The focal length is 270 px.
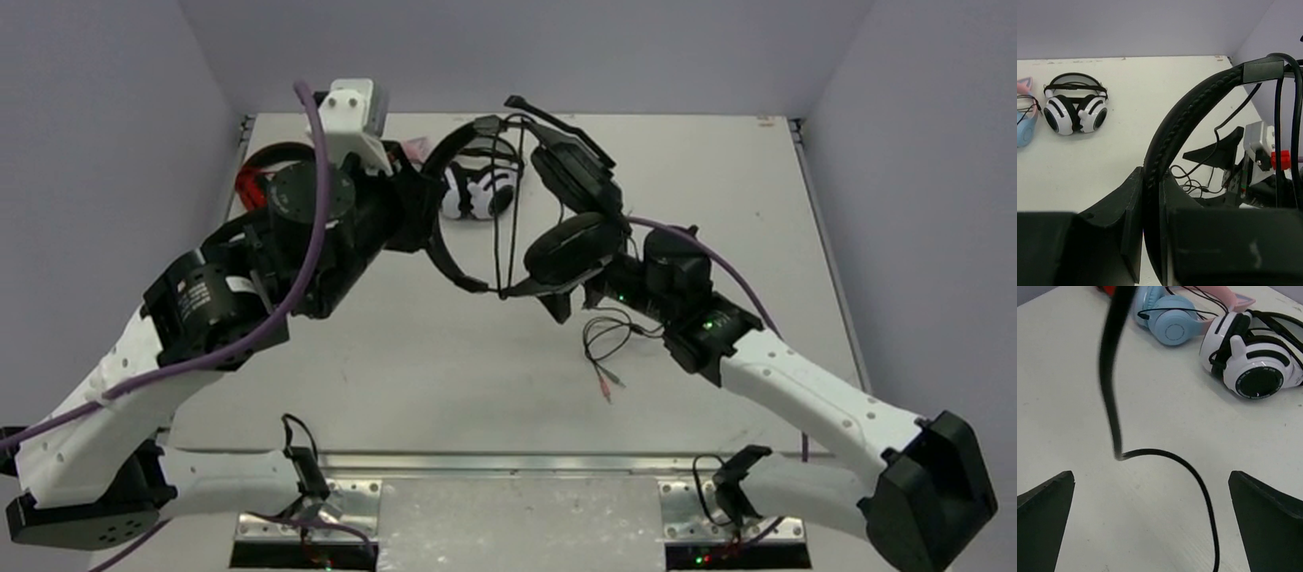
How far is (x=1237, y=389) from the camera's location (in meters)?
0.404

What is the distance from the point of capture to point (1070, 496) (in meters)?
0.141

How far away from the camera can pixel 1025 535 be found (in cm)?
9.0

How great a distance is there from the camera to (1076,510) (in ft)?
1.191

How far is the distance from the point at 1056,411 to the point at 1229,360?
0.285 m

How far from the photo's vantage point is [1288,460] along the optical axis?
0.388 meters

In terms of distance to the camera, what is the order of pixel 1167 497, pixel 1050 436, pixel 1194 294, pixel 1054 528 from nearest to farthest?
pixel 1054 528 → pixel 1167 497 → pixel 1050 436 → pixel 1194 294

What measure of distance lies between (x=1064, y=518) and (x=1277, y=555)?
0.094m

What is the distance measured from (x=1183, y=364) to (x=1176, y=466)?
0.637 ft

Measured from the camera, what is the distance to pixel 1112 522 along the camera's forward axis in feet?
1.162

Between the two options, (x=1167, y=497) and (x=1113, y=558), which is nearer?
(x=1113, y=558)

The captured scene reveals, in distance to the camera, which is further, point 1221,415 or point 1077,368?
point 1077,368

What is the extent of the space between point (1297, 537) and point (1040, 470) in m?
0.385

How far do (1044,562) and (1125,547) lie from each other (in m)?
0.253

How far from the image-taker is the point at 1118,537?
34.5 cm

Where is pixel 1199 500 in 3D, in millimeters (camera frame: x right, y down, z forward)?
(53, 96, 364)

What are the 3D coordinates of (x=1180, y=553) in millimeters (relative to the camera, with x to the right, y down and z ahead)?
(25, 154, 333)

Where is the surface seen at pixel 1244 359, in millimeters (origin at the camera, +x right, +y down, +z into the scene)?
(116, -95, 375)

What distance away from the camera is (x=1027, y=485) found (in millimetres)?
384

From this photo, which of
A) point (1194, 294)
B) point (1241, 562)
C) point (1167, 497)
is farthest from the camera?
point (1194, 294)

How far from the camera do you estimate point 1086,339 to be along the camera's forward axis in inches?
20.77

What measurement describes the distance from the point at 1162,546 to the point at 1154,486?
7.9 centimetres

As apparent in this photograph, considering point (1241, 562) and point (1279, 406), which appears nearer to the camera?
point (1241, 562)
